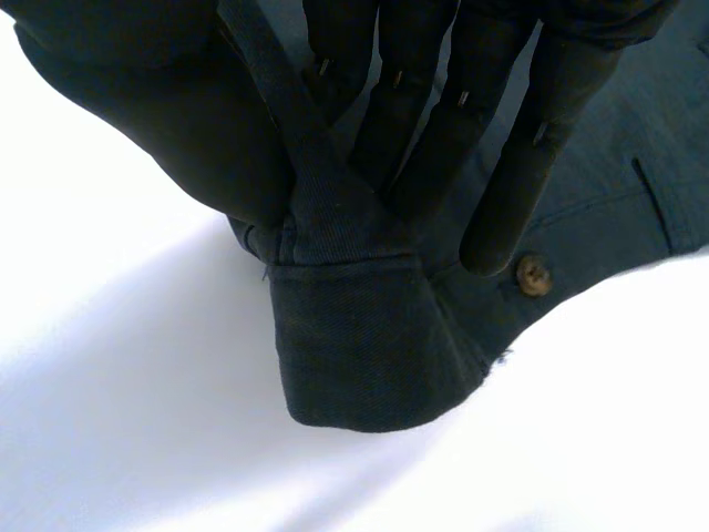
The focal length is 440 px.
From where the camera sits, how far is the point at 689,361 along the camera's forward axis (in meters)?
0.223

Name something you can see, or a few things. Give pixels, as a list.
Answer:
- brown button [534, 274]
